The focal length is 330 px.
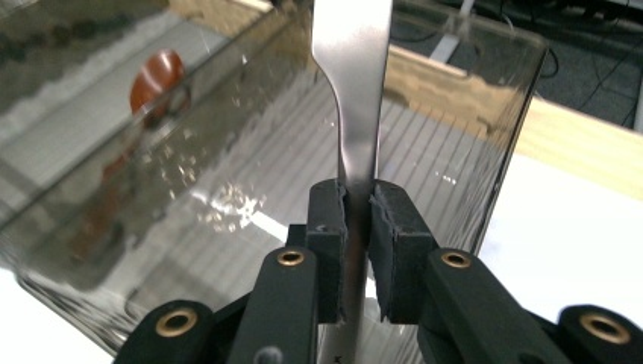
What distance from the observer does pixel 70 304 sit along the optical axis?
5.10 inches

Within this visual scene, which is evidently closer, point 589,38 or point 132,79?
point 132,79

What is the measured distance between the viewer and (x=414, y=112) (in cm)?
27.4

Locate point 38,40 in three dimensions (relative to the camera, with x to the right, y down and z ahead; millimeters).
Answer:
(-222, -112, 258)

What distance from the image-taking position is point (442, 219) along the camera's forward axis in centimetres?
22.4

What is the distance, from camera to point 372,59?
3.30 inches

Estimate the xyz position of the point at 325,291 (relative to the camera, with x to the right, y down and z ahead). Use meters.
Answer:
(0.001, 0.025, 0.076)

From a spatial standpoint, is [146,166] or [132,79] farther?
[132,79]

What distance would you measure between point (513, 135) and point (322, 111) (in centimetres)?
14.8

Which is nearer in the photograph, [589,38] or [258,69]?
[258,69]

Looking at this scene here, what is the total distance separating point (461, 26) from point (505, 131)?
0.086 meters

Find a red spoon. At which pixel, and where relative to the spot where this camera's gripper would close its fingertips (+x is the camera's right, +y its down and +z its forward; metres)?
(155, 73), offset (-0.145, -0.098, 0.157)

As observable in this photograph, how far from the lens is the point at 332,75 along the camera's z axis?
8.5 centimetres

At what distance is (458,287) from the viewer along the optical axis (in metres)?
0.061

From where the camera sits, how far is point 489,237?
0.216 meters

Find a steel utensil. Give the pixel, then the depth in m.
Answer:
(352, 84), 0.086 m

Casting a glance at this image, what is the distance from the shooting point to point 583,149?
249 millimetres

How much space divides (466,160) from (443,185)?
31 millimetres

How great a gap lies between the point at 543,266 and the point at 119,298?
262 mm
